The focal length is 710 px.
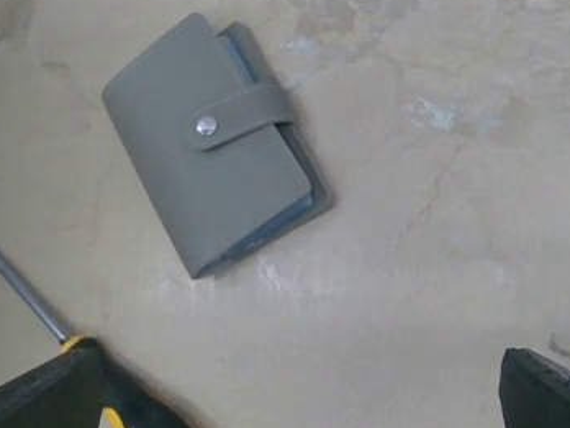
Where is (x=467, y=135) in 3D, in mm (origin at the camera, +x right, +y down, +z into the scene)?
(81, -35, 314)

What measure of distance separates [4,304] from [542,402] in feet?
1.12

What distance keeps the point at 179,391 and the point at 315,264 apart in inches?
3.73

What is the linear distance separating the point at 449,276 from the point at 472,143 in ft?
0.20

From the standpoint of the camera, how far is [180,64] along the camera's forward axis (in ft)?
1.12

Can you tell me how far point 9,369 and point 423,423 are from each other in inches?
8.97

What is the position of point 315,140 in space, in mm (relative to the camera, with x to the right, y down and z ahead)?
(15, -35, 339)

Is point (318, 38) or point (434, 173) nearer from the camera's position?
point (434, 173)

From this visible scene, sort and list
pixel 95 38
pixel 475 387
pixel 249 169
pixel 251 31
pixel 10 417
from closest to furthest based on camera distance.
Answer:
pixel 10 417 → pixel 475 387 → pixel 249 169 → pixel 251 31 → pixel 95 38

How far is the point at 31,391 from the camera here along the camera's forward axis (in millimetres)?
112

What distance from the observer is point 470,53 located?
0.32m

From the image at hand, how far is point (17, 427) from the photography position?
10.4cm

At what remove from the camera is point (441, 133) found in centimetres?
31.9

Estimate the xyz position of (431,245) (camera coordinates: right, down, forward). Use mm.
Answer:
(66, 14, 315)

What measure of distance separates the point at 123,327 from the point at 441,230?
16.9cm

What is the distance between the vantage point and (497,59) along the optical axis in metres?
0.31

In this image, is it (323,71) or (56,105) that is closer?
(323,71)

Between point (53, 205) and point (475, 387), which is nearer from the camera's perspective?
point (475, 387)

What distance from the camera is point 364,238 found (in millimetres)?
327

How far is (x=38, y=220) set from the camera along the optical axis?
1.287ft

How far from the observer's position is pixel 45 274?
0.39m

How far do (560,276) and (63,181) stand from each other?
25.8 centimetres

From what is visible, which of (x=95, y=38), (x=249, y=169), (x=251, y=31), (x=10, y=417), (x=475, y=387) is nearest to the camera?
(x=10, y=417)
